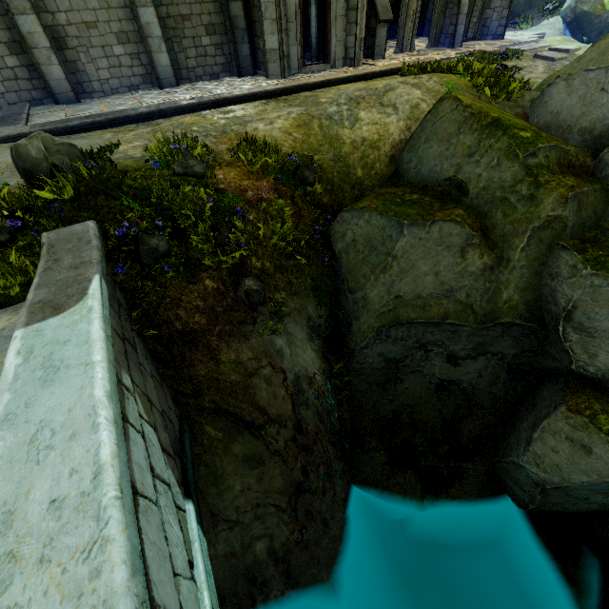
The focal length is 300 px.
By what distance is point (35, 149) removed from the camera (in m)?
4.79

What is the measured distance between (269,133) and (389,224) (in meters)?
4.35

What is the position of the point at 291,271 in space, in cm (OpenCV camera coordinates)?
(-30, -78, 720)

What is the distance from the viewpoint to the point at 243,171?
7.21m

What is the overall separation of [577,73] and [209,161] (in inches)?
358

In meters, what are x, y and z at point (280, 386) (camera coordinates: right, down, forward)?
(-0.55, 1.87, 6.92)

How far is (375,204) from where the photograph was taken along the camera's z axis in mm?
7320

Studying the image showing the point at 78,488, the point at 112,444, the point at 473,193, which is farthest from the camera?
the point at 473,193

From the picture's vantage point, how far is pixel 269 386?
6816mm

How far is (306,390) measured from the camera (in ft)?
23.9

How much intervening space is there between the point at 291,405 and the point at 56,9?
46.3 ft

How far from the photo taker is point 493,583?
871 cm

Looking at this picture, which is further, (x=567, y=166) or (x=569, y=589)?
(x=569, y=589)

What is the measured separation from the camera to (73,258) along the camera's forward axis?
3.92 m

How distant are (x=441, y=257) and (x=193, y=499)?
6.28 metres

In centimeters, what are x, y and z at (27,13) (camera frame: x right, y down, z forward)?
(-821, -861, 902)

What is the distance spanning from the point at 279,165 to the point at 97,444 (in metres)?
7.10

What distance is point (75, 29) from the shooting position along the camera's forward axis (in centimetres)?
1002

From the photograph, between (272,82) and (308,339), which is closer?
(308,339)

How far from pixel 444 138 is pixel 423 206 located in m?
1.81

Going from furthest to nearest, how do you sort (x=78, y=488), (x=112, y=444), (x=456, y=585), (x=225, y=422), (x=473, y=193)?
(x=456, y=585)
(x=473, y=193)
(x=225, y=422)
(x=112, y=444)
(x=78, y=488)

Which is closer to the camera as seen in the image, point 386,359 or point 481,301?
point 481,301

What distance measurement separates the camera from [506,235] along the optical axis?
6.45 meters
